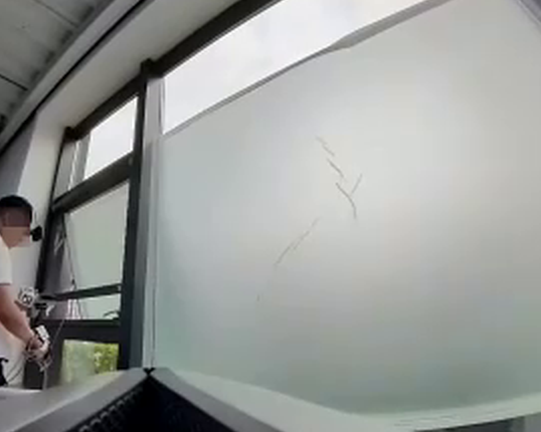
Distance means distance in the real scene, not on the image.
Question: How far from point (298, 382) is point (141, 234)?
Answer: approximately 31.0 in

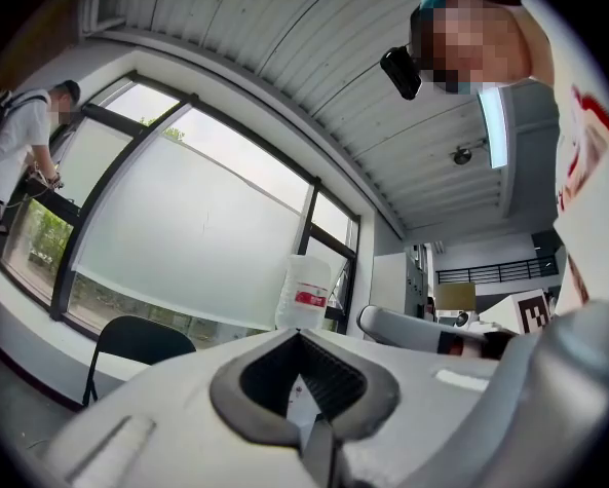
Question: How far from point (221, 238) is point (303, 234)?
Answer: approximately 28.8 in

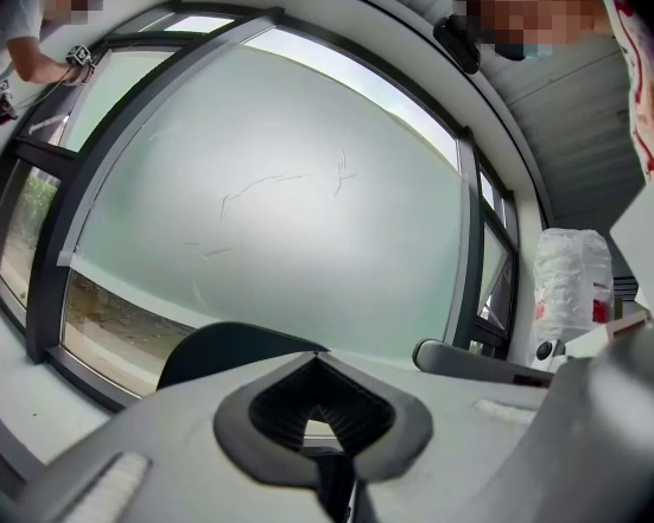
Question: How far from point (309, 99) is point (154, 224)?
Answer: approximately 29.8 in

